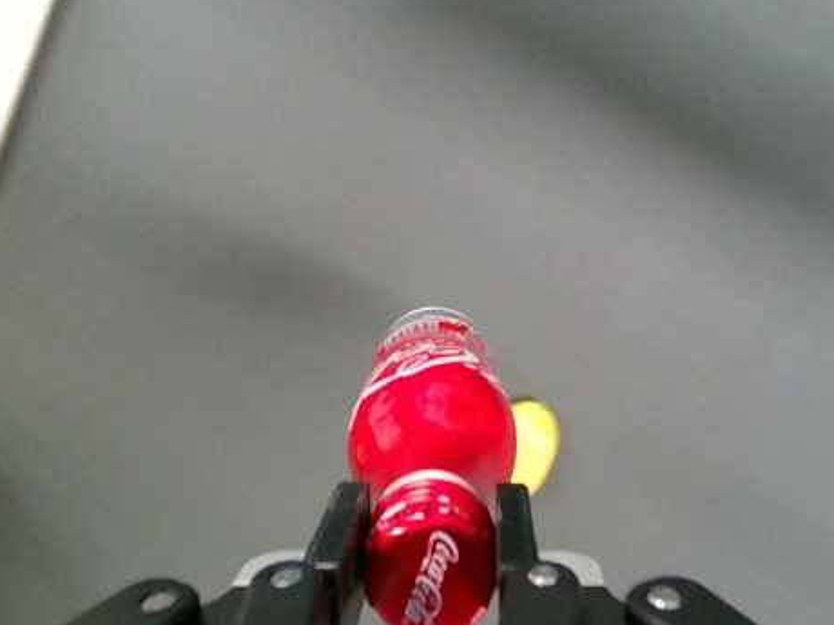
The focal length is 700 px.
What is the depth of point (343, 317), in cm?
57.4
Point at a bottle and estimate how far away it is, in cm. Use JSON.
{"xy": [432, 426], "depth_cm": 17.4}
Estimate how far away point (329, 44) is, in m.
0.541
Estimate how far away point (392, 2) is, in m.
0.537
